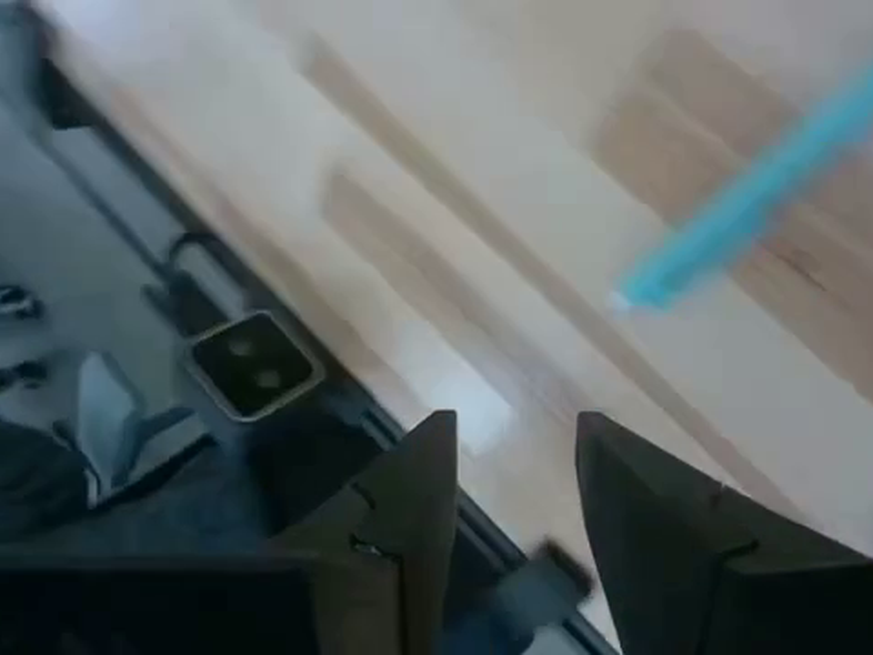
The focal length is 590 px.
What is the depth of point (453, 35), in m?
0.168
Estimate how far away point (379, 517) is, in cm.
6.6
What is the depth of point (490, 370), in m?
0.212
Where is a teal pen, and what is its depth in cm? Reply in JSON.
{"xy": [728, 224], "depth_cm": 14.2}
